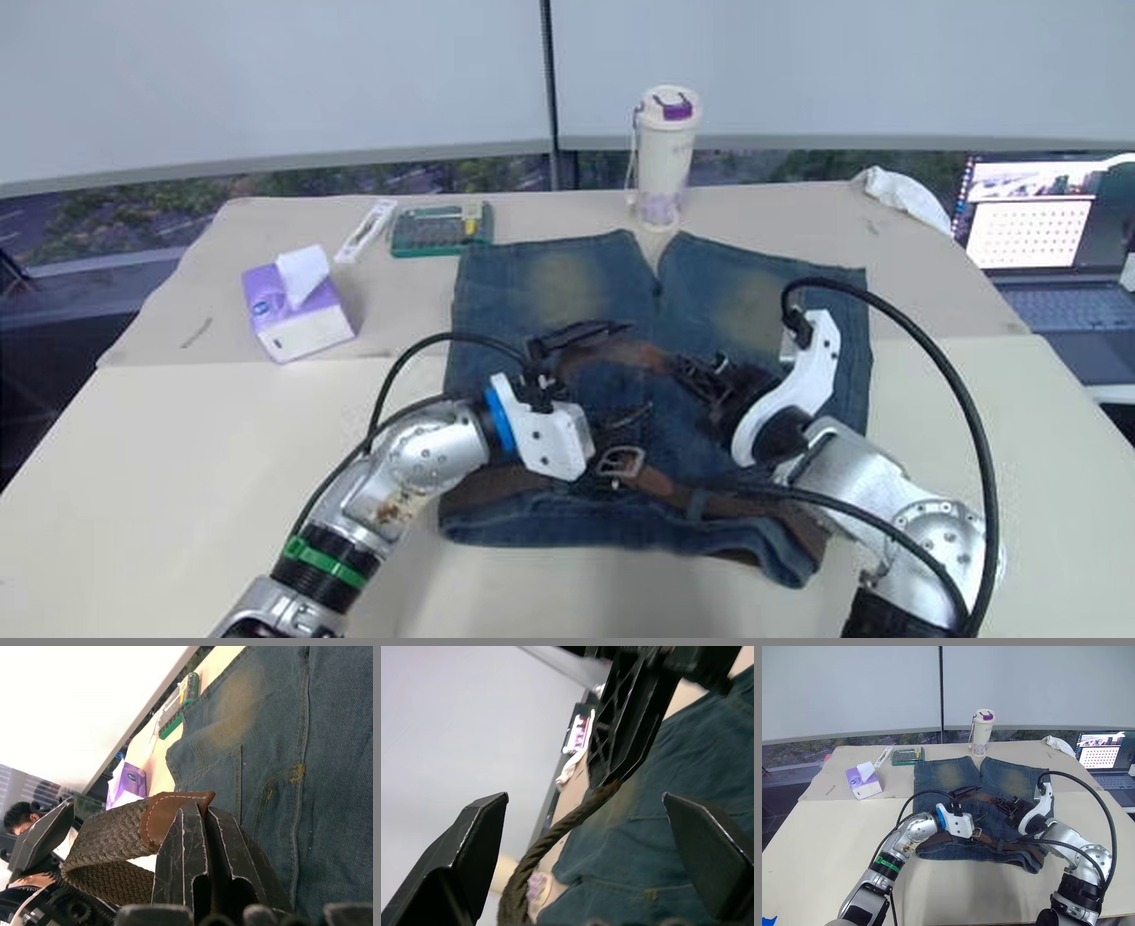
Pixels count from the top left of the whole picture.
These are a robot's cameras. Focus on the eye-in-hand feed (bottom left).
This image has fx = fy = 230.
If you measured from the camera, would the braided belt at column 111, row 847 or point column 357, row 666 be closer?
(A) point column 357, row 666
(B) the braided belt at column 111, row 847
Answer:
(B)
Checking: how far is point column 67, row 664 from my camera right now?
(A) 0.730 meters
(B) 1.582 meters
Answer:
(A)
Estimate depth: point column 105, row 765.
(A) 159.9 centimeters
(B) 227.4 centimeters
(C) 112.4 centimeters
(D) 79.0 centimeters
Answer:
(C)
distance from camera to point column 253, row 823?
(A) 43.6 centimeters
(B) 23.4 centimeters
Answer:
(B)
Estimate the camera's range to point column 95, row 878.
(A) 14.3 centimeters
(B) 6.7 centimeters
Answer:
(A)
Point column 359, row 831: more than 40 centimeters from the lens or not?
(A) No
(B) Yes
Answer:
(A)
